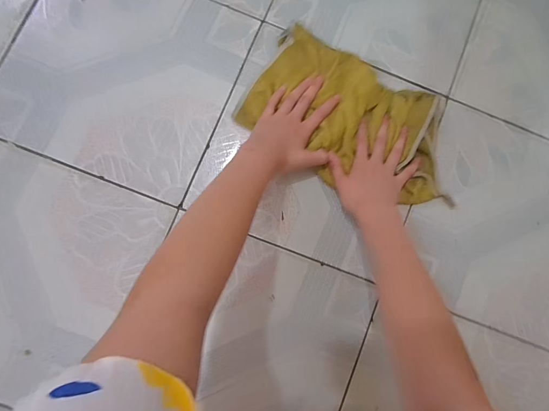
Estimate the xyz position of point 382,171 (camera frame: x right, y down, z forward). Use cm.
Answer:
(15.0, -4.6, 43.3)

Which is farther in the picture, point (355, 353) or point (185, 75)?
point (185, 75)

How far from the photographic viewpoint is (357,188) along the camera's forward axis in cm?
40.2

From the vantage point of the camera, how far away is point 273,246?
17.69 inches

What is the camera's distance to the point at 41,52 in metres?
0.491

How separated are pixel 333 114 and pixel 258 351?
33.9 cm

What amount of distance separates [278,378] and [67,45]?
21.37 inches

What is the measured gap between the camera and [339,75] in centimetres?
45.3

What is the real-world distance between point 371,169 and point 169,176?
0.278m

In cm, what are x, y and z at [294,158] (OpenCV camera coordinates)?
(2.6, -5.8, 39.9)

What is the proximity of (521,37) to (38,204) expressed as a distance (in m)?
0.749

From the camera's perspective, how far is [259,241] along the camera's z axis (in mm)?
451

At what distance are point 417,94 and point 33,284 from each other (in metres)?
0.578

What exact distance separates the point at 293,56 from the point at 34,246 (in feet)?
1.417

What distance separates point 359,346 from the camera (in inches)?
17.08

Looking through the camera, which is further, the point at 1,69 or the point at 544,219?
the point at 1,69

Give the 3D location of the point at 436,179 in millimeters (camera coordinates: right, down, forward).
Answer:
(243, -39, 460)

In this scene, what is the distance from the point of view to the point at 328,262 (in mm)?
448

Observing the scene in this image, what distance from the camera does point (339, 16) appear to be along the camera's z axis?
1.600 feet

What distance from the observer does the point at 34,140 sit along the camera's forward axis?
1.571 ft
